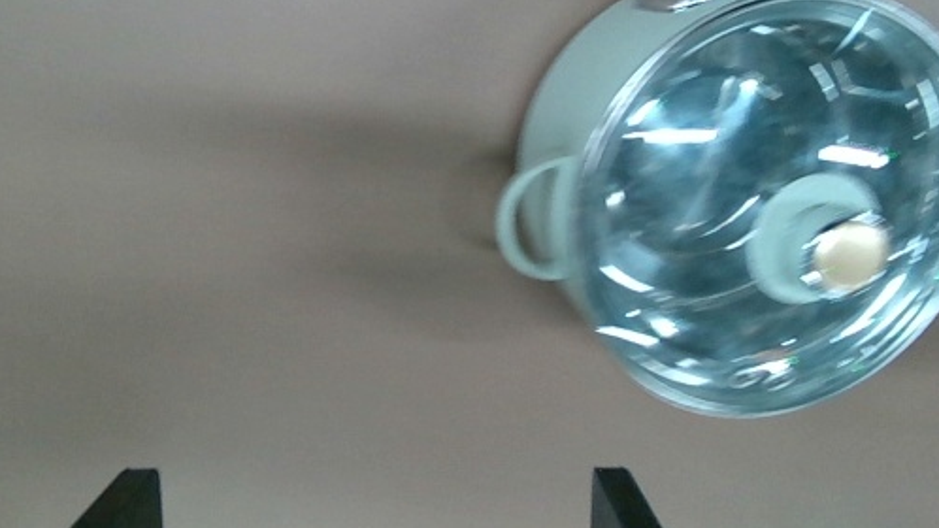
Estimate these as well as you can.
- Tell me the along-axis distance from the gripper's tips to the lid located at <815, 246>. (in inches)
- roughly 7.3 in
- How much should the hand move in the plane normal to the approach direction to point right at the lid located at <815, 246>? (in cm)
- 19.6 cm right; 2.8 cm up
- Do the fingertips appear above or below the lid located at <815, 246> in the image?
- below
